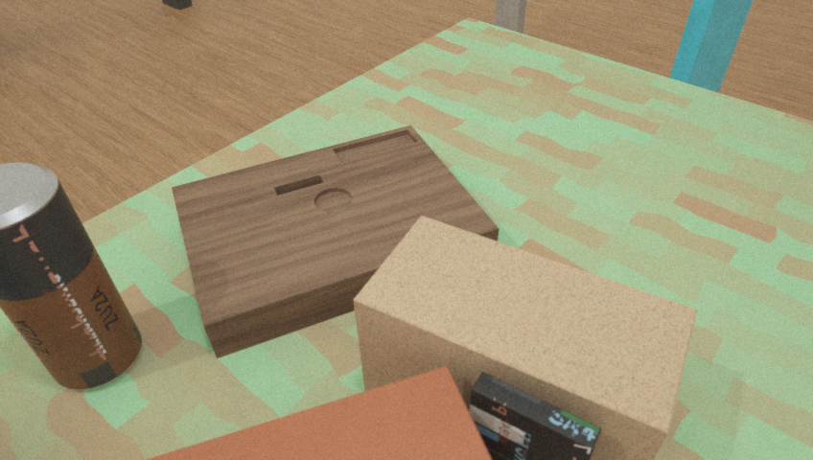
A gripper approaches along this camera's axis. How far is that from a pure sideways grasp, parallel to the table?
42 degrees

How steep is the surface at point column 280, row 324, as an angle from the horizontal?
90 degrees

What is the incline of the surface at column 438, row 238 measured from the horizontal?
0 degrees

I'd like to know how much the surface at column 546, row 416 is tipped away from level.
0 degrees

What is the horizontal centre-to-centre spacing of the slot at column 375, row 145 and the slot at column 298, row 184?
8 centimetres

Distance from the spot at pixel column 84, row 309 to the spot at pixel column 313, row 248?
14 centimetres

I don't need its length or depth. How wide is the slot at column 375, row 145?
2 centimetres

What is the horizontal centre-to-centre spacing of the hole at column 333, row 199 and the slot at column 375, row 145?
8 centimetres

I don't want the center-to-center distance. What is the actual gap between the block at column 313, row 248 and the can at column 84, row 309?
4 centimetres

